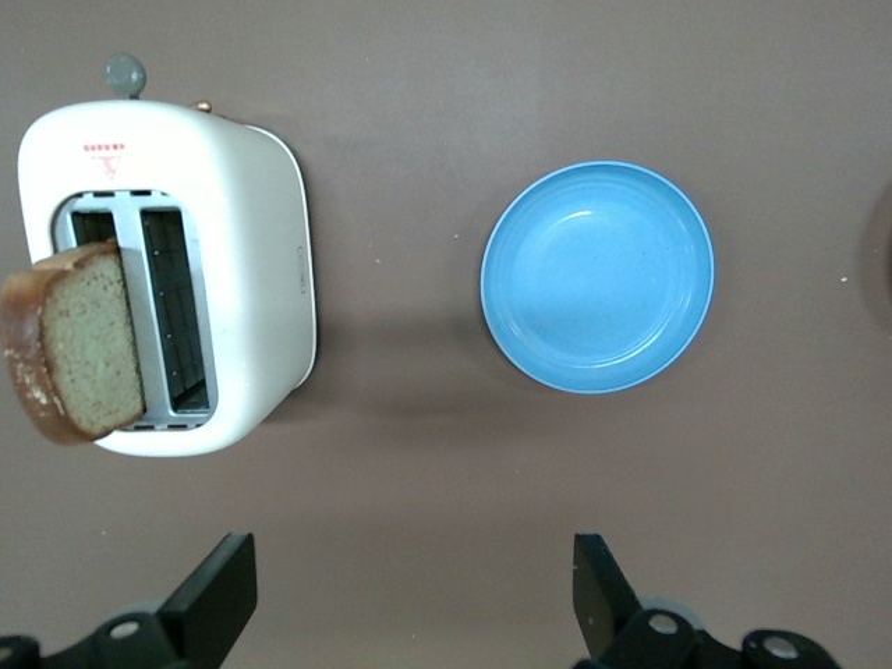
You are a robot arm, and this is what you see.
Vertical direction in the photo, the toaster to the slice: down.
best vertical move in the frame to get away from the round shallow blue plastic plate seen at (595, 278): down
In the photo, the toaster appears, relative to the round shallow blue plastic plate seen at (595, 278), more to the left.
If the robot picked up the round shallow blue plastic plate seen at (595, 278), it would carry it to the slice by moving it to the left in the frame.
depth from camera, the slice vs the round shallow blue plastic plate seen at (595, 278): closer
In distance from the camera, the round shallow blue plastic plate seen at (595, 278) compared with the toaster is farther.
